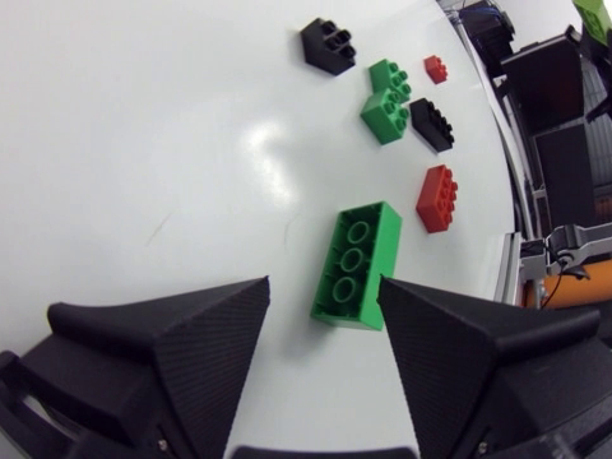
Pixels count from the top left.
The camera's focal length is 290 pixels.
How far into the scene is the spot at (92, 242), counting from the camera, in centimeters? 8.1 cm.
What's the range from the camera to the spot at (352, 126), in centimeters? 19.1 cm.
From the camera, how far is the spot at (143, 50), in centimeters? 9.8 cm.
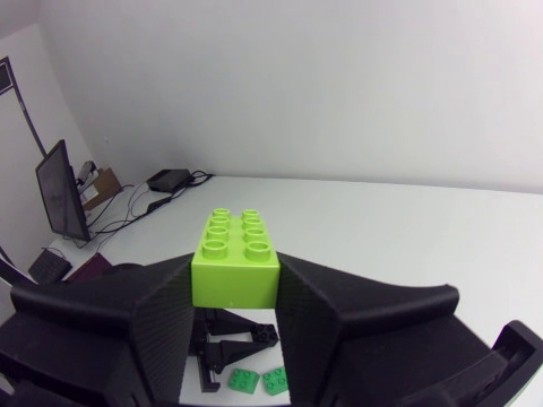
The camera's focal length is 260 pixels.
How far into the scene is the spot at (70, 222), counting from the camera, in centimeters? 79.7 cm.
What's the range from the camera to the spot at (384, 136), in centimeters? 55.1 cm.
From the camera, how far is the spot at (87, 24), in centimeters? 91.0 cm.
